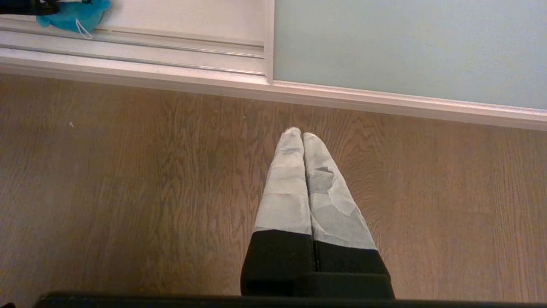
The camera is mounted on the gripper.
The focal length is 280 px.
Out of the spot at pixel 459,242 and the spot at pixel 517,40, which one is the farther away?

The spot at pixel 459,242

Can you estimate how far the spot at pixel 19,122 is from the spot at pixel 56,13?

29.0 cm

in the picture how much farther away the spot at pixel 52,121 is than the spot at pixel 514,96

8.6 cm

